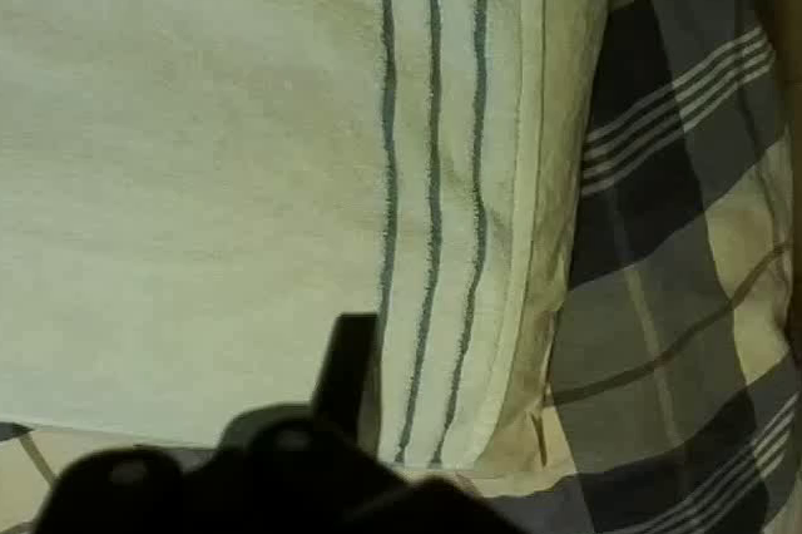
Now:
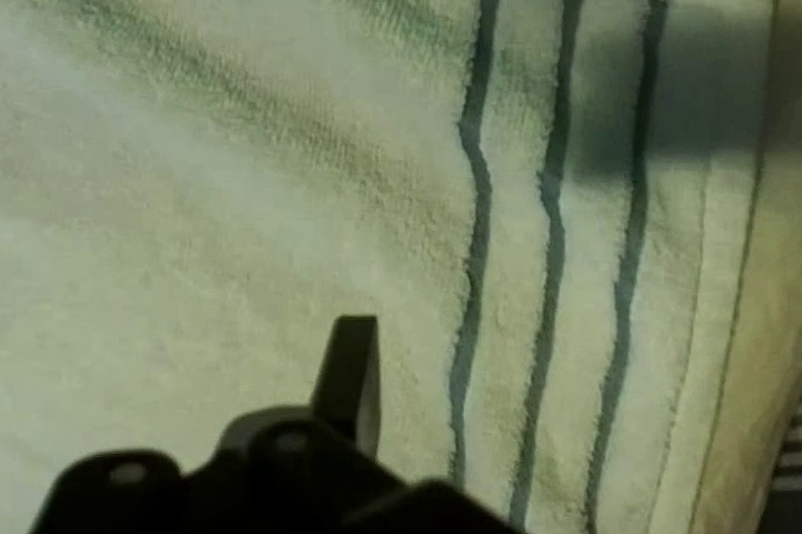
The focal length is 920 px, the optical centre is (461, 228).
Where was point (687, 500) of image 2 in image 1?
[533, 170]
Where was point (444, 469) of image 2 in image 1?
[384, 182]
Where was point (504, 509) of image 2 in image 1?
[425, 201]
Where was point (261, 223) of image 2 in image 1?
[244, 35]
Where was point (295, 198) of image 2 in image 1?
[266, 14]
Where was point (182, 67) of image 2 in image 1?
out of view
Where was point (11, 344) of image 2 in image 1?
[60, 161]
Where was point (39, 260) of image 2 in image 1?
[80, 91]
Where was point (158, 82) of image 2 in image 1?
out of view
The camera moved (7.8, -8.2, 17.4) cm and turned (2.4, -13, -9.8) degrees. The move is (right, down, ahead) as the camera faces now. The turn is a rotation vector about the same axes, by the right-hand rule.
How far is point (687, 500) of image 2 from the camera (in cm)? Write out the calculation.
Match in image 1: (533, 170)
Lens distortion: small
With the camera's turn undone = (533, 170) rotated by (-2.4, 13, 9.8) degrees = (755, 239)
Shift in y = 239 − 500 = -261 px
Pixels from centre = 239 − 228 = 11 px
Depth = (focal length × move down − pixels from centre × move ahead) ÷ shift = (920 × (-8.2) − 11 × 17.4) ÷ (-261) = (-7544 − 191.4) ÷ (-261) = -7735.4 ÷ (-261) = 29.6 cm
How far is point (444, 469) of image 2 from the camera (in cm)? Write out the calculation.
Match in image 1: (384, 182)
Lens distortion: small
With the camera's turn undone = (384, 182) rotated by (-2.4, 13, 9.8) degrees = (599, 226)
Shift in y = 226 − 469 = -243 px
Pixels from centre = 226 − 228 = -2 px
Depth = (focal length × move down − pixels from centre × move ahead) ÷ shift = (920 × (-8.2) − (-2) × 17.4) ÷ (-243) = (-7544 − (-34.8)) ÷ (-243) = -7509.2 ÷ (-243) = 30.9 cm
